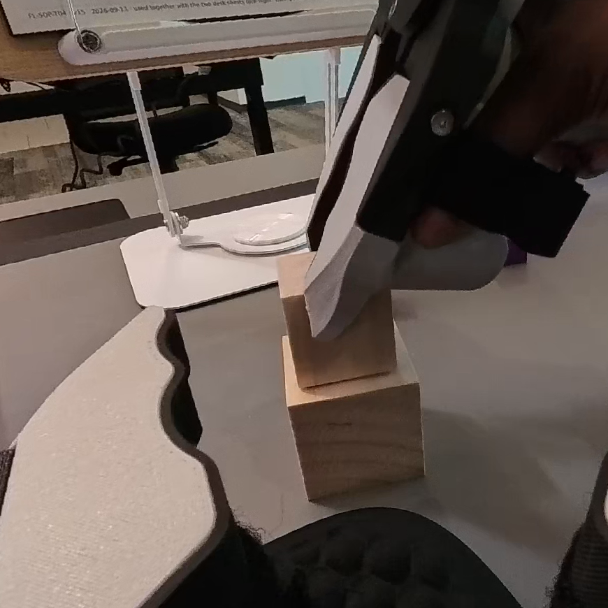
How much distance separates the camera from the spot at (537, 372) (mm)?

276 mm.

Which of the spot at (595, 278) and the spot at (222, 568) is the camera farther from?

The spot at (595, 278).

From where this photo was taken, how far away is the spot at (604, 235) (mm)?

406 mm.

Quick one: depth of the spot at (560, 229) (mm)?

158 mm.

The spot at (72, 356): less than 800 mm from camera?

Yep.

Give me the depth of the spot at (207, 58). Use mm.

382 mm.

